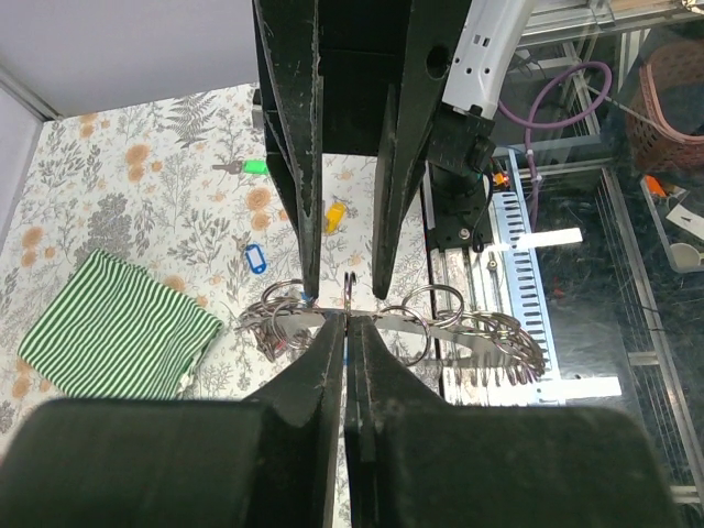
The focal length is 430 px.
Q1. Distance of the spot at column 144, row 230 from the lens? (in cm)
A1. About 67.0 centimeters.

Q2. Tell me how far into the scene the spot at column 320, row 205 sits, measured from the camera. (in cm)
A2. The camera is 14.3 centimeters from the spot at column 320, row 205.

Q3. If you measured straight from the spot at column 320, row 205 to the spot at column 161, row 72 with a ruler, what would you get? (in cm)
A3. It's about 80.0 centimeters.

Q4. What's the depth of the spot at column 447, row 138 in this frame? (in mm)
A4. Maybe 466 millimeters.

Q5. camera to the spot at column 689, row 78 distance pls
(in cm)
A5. It's 75.5 centimeters away.

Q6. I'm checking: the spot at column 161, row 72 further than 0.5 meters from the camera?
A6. yes

